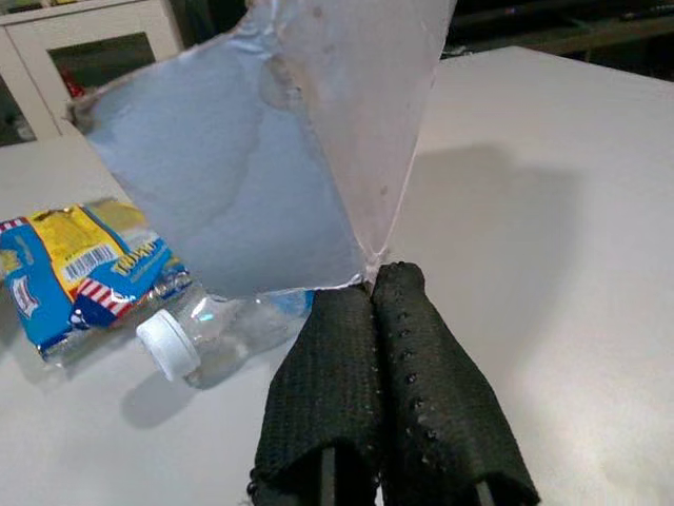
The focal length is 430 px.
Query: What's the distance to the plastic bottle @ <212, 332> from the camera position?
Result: about 20.0 centimeters
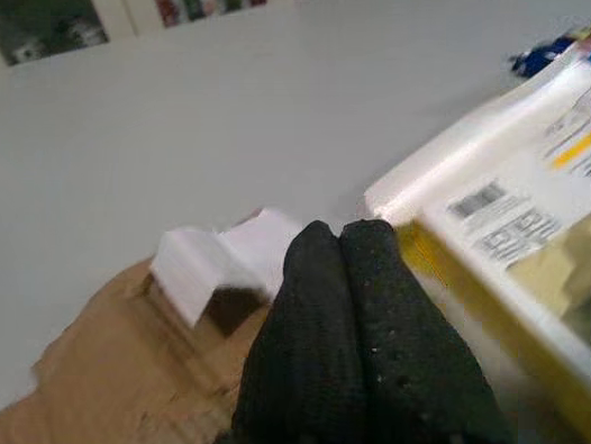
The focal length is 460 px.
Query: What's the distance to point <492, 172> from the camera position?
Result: about 15.1 centimeters
